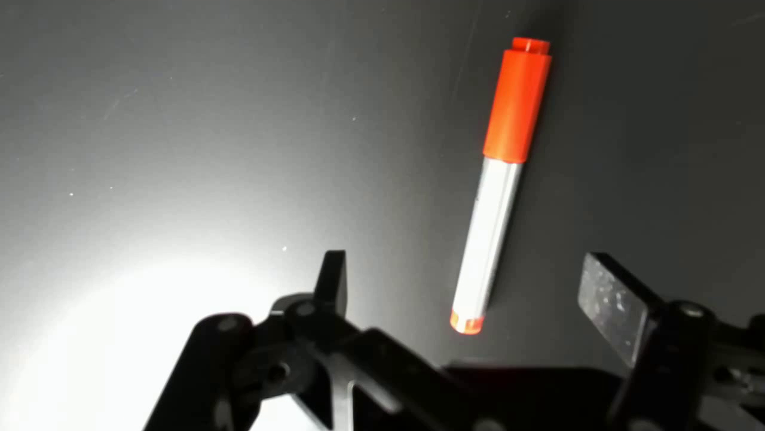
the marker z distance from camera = 8 inches.
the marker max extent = 5 inches.
